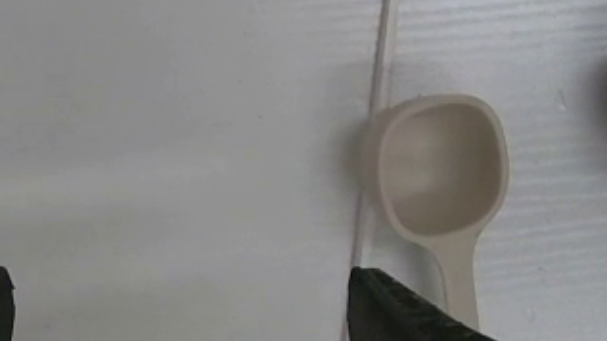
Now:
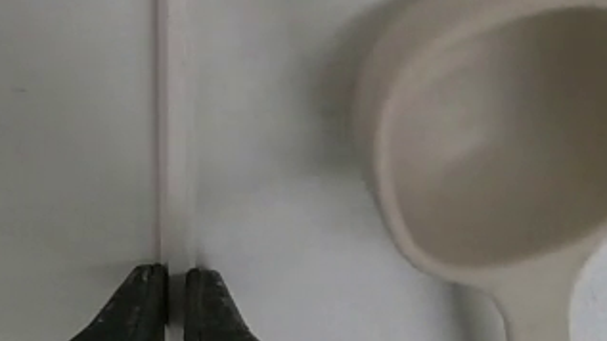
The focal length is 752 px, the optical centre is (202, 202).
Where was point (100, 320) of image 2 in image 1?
on the gripper
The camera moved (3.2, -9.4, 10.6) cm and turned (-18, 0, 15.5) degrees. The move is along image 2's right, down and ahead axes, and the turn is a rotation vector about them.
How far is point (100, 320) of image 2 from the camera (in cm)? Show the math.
Same point in image 1: it moves with the camera, so can't triangulate
Estimated depth: about 11.1 cm
